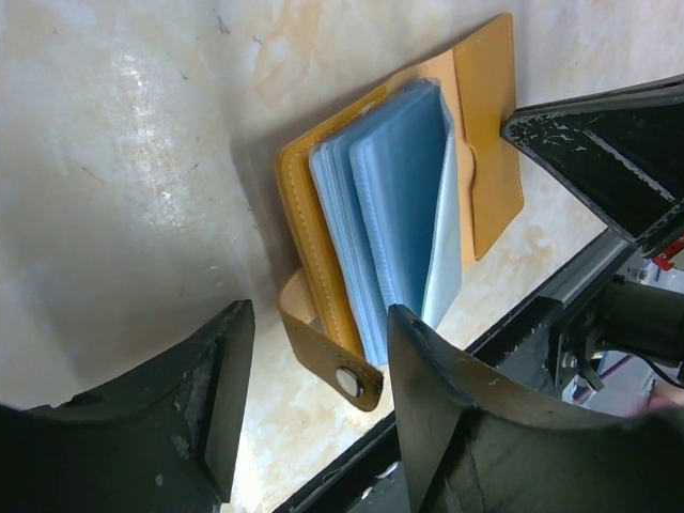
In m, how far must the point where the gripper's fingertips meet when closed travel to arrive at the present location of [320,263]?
0.02

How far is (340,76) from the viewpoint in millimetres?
157

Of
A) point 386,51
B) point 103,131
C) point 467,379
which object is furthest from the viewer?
point 386,51

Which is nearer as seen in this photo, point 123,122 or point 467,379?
point 467,379

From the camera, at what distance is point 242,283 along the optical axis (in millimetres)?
148

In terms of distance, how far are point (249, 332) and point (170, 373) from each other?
0.174 feet

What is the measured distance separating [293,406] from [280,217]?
3.02 inches

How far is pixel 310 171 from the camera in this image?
0.459 ft

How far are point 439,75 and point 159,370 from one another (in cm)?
15.3

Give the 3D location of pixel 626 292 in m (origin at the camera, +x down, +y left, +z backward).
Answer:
(0.031, -0.243, -0.405)

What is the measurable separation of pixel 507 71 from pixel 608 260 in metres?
0.26

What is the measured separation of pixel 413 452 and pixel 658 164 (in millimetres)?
166

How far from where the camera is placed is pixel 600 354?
1.420 ft

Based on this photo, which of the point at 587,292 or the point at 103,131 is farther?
the point at 587,292

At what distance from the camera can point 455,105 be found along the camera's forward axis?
0.19 metres

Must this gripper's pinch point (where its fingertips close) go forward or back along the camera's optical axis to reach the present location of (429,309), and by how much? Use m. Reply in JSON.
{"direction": "forward", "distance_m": 0.024}

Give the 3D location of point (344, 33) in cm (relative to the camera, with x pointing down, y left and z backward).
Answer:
(-7.4, -0.1, -15.4)

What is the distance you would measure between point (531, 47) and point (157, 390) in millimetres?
248

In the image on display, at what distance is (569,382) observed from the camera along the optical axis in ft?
1.31

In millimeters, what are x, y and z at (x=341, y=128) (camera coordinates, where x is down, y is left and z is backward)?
(-41, 0, -147)

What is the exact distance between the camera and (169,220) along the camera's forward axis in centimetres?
12.5

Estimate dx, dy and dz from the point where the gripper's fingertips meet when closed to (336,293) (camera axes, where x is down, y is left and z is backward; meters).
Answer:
(-0.007, -0.006, -0.007)

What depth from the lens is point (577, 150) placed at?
0.21 metres

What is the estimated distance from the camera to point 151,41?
111mm

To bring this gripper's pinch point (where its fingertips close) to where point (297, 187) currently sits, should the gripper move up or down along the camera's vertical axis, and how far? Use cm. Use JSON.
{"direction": "up", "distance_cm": 4.0}

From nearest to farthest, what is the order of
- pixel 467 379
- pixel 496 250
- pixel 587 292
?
1. pixel 467 379
2. pixel 496 250
3. pixel 587 292

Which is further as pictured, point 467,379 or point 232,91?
point 232,91
